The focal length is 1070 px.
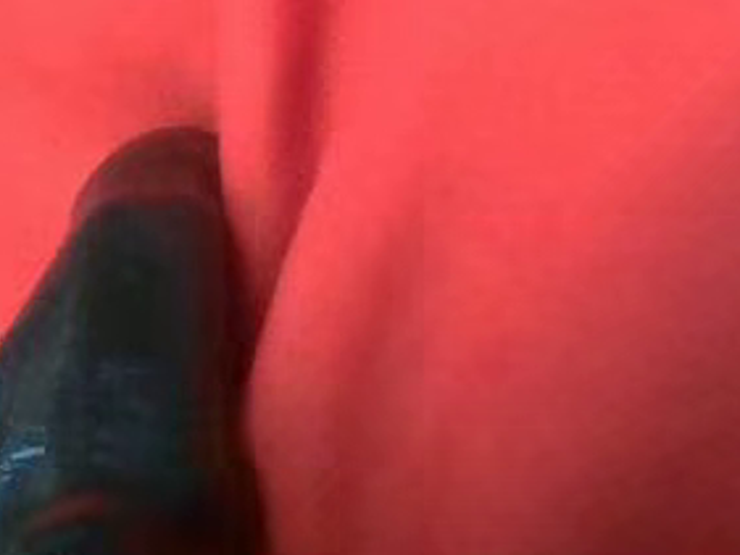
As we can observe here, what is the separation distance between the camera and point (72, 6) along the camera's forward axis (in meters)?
0.10

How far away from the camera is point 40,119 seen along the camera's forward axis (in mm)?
107

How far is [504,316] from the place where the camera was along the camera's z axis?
63mm

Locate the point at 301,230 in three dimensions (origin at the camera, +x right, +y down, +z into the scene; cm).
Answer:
(-0.4, -0.3, 6.8)

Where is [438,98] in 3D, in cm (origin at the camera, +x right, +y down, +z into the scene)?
(0.4, -1.2, 6.9)

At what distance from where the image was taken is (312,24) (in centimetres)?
7.6

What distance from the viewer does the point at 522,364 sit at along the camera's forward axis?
0.06 metres

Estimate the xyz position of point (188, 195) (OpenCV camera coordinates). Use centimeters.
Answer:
(-1.2, -0.6, 7.2)

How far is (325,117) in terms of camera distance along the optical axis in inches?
2.86

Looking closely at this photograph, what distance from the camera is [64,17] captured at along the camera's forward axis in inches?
3.81

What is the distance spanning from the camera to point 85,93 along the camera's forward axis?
101mm

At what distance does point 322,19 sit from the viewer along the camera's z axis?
0.08 m
